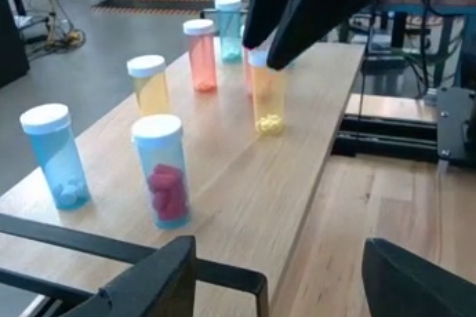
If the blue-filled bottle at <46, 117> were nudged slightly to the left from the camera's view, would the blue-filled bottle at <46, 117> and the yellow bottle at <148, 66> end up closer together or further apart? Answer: Further apart
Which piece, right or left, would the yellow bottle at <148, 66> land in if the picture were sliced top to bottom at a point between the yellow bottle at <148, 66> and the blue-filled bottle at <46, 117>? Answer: Right
